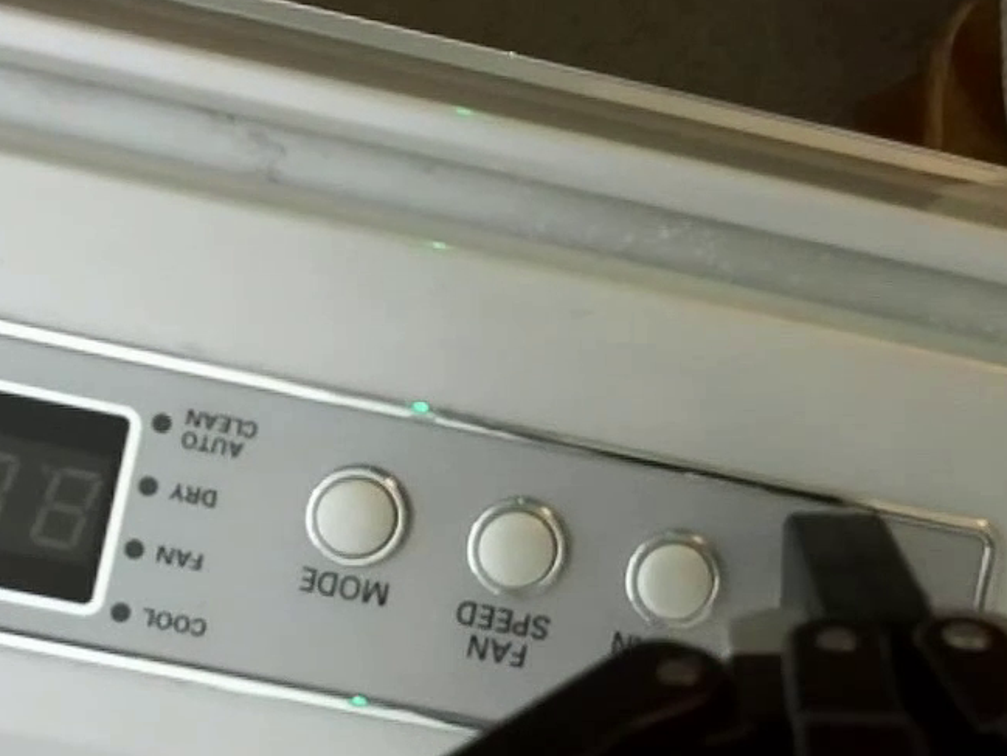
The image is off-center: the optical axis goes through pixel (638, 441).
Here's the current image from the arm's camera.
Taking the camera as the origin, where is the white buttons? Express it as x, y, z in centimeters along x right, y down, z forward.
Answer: -2.0, 1.7, 18.5
